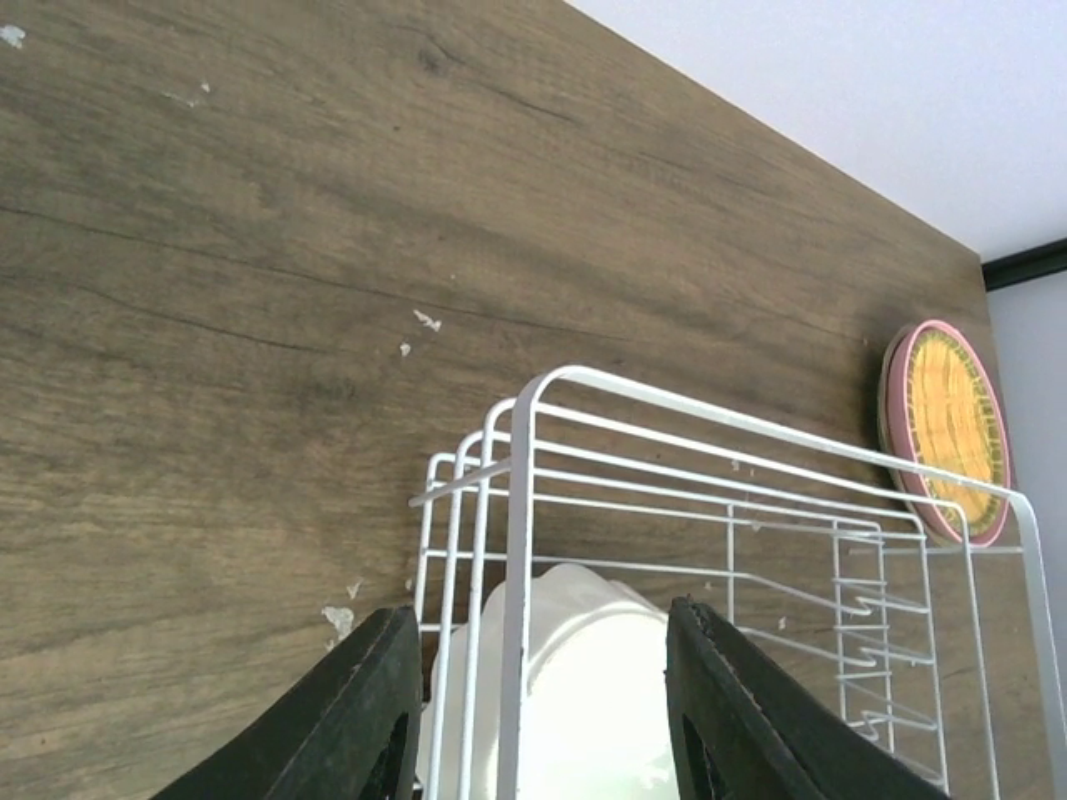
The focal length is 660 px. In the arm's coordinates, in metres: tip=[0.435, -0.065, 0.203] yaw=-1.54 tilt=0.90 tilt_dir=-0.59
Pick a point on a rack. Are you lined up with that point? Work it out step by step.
Rack: pixel (597, 474)
Where the gripper would land if it went straight down: (244, 605)
Error right in the picture: about 0.177 m
Error up in the picture: about 0.064 m
Picture right, in the arm's axes = (cos(yaw), sin(yaw)) = (cos(-1.54), sin(-1.54)) = (0.031, -1.000)
Picture up, in the arm's axes = (-sin(yaw), cos(yaw)) = (1.000, 0.031)
Move = error right * picture right + error up * picture up = 0.177 * (0.031, -1.000) + 0.064 * (1.000, 0.031) = (0.069, -0.175) m
New position = tip + move = (0.435, -0.065) + (0.069, -0.175) = (0.504, -0.240) m
Length of the move = sqrt(0.069^2 + (-0.175)^2) = 0.188 m
Lined up (within 0.02 m)? 0.188 >= 0.02, so no
